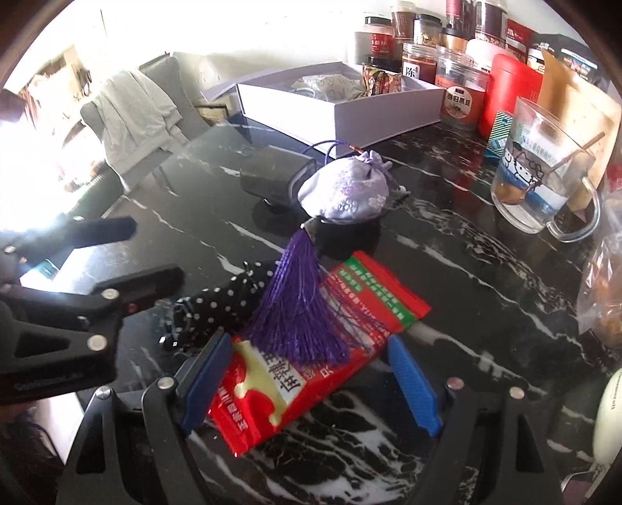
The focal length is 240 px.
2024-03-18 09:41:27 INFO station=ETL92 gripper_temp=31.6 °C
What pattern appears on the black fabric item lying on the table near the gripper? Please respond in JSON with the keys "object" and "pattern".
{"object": "black fabric item", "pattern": "white polka dots"}
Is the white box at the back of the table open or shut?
The white box is open.
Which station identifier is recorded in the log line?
The recorded station identifier is ETL92.
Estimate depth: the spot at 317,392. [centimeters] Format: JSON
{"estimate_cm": 10.9}
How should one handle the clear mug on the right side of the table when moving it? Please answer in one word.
Carefully
